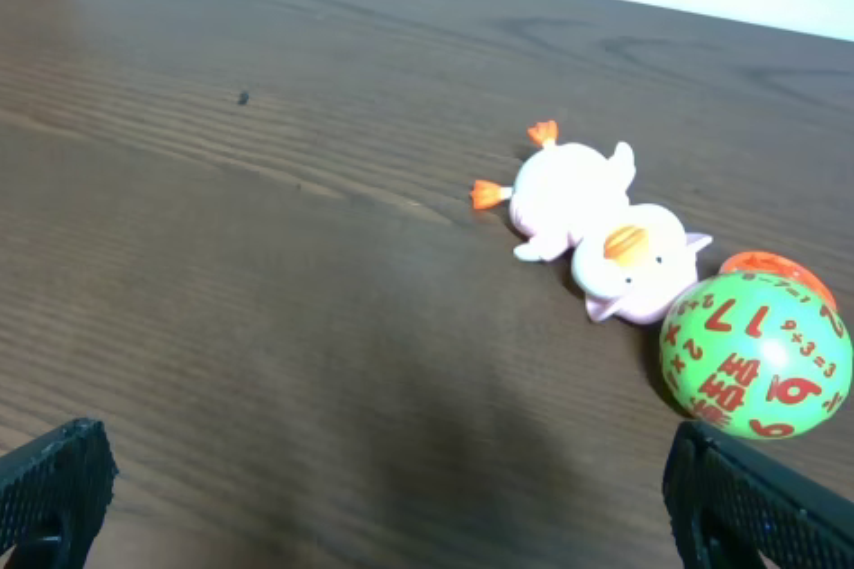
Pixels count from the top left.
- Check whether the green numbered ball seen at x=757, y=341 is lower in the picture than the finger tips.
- No
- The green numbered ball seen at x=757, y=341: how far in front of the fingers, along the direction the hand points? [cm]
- 10.0 centimetres
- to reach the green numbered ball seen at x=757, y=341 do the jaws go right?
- Yes
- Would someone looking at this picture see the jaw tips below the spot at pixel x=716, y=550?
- No
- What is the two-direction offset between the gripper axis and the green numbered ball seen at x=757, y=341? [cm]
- Right by 13.5 centimetres, down by 4.9 centimetres
